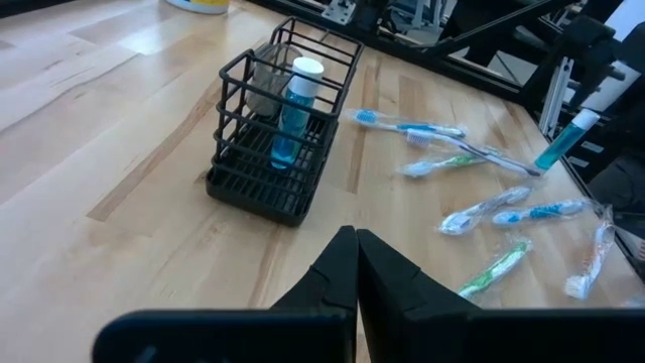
the point at <360, 325> camera distance: 7.7 in
range delta the point at <428, 86> minus the point at <208, 129>: 10.5 in
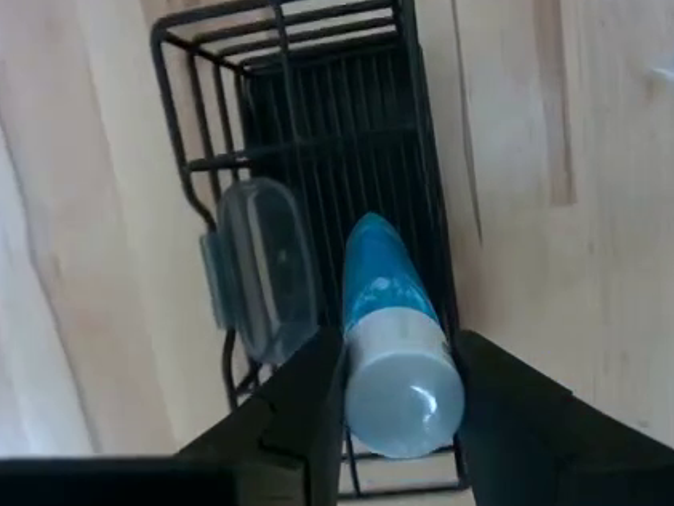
the point at <433, 82> camera distance: 8.6 in
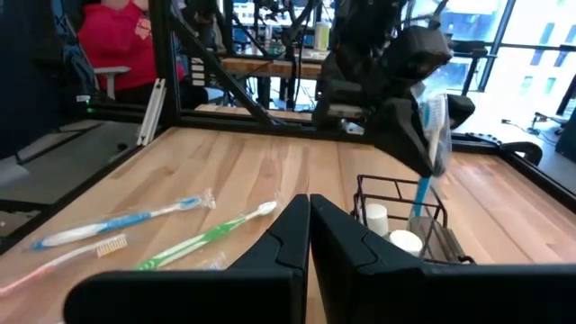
the point at <451, 235> camera distance: 9.1 in
